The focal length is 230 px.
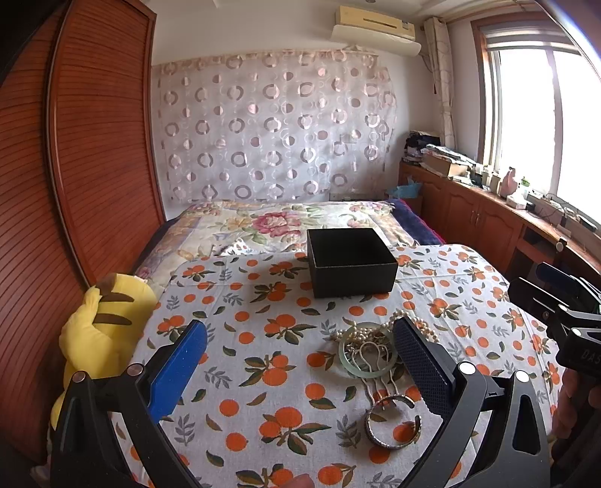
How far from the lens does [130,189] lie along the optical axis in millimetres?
858

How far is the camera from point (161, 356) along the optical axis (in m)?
0.07

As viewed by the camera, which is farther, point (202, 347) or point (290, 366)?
point (290, 366)

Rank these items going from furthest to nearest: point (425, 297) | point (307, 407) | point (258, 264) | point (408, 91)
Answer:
point (408, 91) → point (258, 264) → point (425, 297) → point (307, 407)

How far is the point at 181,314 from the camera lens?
31.0cm

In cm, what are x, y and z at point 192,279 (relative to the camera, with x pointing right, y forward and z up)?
(-19.5, 38.7, -4.3)

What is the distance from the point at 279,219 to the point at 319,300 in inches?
39.25

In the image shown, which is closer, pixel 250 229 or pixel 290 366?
pixel 290 366

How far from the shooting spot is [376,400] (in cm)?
20.1

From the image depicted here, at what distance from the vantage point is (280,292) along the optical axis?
1.176ft

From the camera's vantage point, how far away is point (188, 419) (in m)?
0.17

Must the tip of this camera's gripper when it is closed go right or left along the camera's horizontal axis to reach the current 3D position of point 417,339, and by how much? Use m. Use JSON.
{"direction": "right", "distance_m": 0.049}

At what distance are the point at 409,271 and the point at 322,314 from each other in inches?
7.73

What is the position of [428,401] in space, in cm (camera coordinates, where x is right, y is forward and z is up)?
(4.9, 6.5, -5.5)

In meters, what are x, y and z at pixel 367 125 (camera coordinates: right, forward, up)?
(0.639, 1.883, 1.239)

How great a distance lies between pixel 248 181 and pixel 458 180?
6.036 feet

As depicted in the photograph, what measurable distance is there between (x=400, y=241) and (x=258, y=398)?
3.422 ft

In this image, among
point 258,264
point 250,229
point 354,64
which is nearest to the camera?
point 258,264

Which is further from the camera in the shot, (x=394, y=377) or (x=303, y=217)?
(x=303, y=217)

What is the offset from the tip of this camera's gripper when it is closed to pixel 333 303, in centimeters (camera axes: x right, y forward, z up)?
(5.0, 20.4, -3.7)

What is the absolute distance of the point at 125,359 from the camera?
334mm

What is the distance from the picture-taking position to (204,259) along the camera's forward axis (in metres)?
0.44

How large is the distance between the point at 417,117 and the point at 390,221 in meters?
1.53

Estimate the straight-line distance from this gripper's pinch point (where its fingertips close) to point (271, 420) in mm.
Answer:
143

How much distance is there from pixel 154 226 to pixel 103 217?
0.45 metres

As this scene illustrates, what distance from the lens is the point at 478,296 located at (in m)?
0.32

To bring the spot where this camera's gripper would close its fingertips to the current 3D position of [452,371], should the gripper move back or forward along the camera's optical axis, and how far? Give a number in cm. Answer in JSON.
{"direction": "back", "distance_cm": 6.8}
